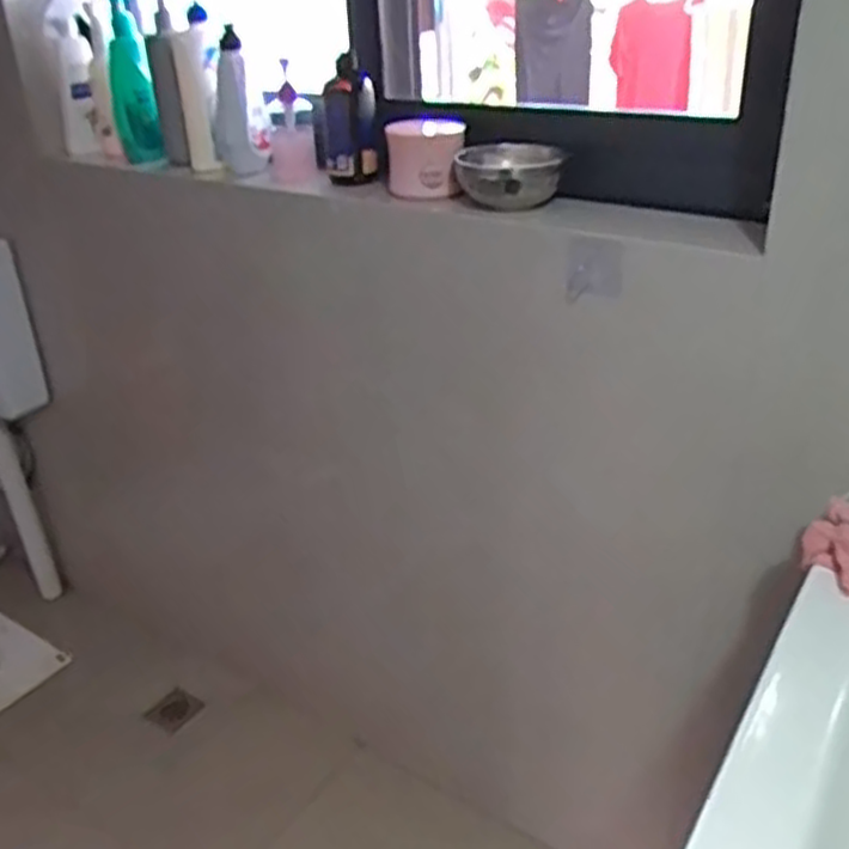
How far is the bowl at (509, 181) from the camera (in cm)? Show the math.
Opposite edges: (453, 169), (563, 169)
Physical size ≈ 13.3 cm
Size in pixels = 563 − 453 = 110 px
Focal length ≈ 860 px
Depth = focal length × physical size ÷ size in pixels = 860 × 13.3 ÷ 110 = 104.0 cm
